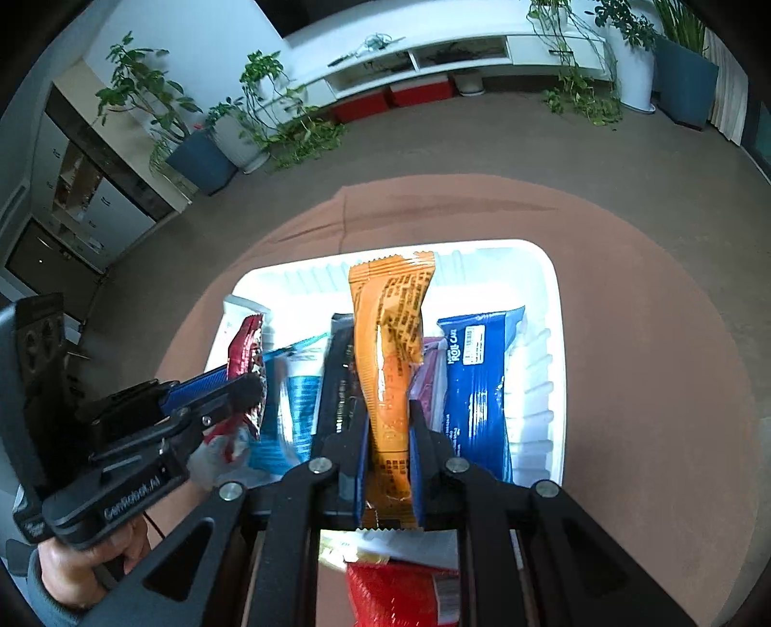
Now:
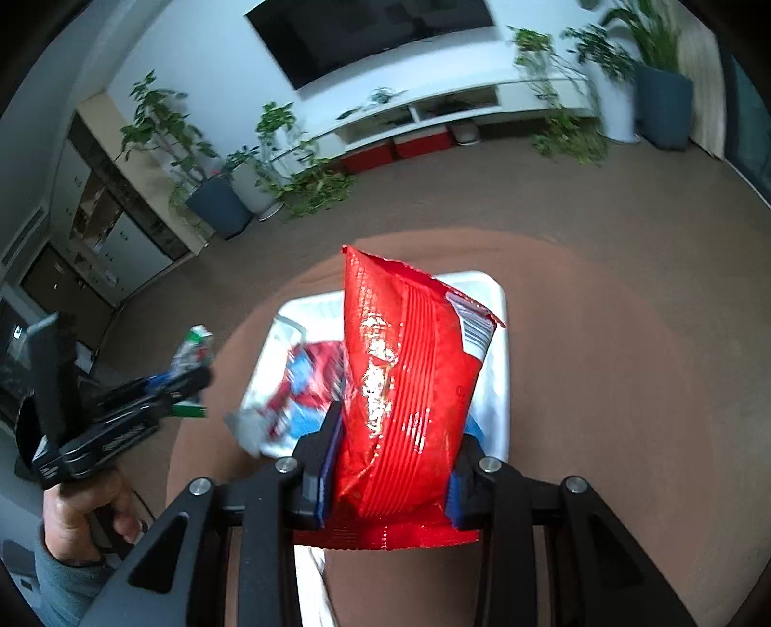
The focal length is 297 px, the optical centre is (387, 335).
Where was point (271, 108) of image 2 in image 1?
[256, 57]
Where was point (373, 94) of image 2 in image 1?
[368, 40]
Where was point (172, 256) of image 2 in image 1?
[156, 217]
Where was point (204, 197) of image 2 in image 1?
[186, 154]
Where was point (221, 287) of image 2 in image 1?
[203, 245]
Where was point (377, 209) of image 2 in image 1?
[370, 158]
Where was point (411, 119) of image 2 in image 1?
[409, 67]
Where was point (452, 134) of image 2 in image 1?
[454, 83]
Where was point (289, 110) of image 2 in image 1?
[276, 58]
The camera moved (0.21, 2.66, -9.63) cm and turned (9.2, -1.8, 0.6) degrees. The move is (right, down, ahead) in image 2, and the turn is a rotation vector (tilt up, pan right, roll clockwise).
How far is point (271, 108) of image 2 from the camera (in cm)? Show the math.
Match in image 1: (256, 57)
Lens distortion: too large to triangulate
Depth by eye ≈ 134.6 cm
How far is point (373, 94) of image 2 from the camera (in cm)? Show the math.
Match in image 1: (368, 40)
Lens distortion: too large to triangulate
Depth by eye ≈ 129.7 cm
